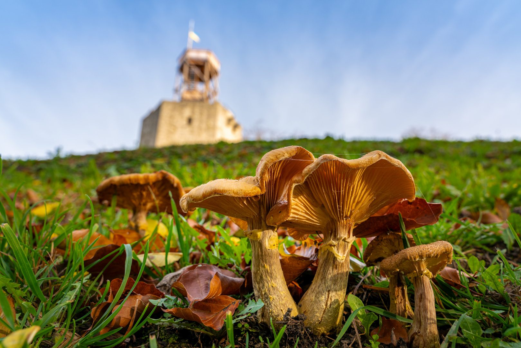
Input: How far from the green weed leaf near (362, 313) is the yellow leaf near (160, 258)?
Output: The 3D distance between the yellow leaf near (160, 258) and the green weed leaf near (362, 313) comes to 0.164 m.
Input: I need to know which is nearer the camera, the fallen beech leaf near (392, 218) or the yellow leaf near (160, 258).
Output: Of the fallen beech leaf near (392, 218) and the yellow leaf near (160, 258), the lower depth value goes to the fallen beech leaf.
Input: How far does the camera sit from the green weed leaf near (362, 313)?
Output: The estimated depth of the green weed leaf near (362, 313) from the camera is 0.185 m.
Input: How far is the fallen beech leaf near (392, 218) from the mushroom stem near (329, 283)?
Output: The distance separating the fallen beech leaf near (392, 218) and the mushroom stem near (329, 283) is roughly 0.056 m.
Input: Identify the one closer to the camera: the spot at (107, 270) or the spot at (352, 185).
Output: In the comparison between the spot at (107, 270) and the spot at (352, 185), the closer to the camera is the spot at (352, 185).
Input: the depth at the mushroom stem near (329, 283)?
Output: The distance from the camera to the mushroom stem near (329, 283) comes out to 0.188 m.
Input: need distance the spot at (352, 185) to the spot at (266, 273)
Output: The spot at (266, 273) lies at a distance from the spot at (352, 185) of about 0.072 m.
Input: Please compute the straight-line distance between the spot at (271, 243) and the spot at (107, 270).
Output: In the real scene, the spot at (271, 243) and the spot at (107, 270) are separated by 0.129 m, point to point.
